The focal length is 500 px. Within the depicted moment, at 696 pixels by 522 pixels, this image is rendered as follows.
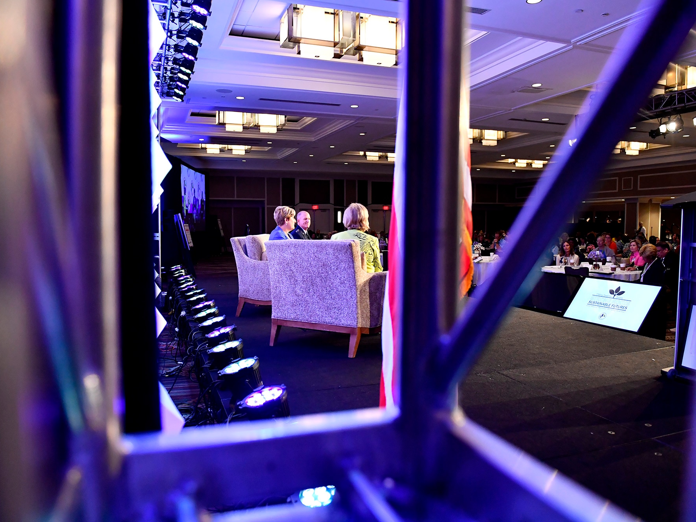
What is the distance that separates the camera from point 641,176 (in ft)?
48.1

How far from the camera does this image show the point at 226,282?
8.77 meters

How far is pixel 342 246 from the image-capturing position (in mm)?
3547

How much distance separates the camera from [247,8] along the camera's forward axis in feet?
16.1

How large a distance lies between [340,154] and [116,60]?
13.8m

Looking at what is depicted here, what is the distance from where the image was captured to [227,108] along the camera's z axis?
25.6 ft

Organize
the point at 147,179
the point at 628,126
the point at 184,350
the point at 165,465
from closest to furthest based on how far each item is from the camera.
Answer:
the point at 628,126 → the point at 165,465 → the point at 147,179 → the point at 184,350

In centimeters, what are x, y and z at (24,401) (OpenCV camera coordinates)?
(-14, 6, 22)

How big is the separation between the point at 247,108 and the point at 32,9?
8039 millimetres

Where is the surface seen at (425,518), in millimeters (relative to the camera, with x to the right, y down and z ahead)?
(50, 165, 319)

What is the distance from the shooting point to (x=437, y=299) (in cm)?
34

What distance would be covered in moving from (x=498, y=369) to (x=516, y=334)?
1.18m

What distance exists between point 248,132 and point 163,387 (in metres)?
11.0

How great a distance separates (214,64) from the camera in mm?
6197

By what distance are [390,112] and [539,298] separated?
401cm

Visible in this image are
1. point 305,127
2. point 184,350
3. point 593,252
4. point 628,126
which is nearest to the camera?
point 628,126

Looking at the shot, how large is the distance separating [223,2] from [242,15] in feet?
2.30

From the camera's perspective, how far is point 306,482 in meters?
0.32

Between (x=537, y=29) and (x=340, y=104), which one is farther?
(x=340, y=104)

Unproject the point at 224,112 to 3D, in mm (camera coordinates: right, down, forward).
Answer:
(-2350, -2825, 9413)

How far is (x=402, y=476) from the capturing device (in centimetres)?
34

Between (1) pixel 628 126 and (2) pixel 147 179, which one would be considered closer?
(1) pixel 628 126

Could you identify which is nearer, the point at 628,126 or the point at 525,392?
the point at 628,126
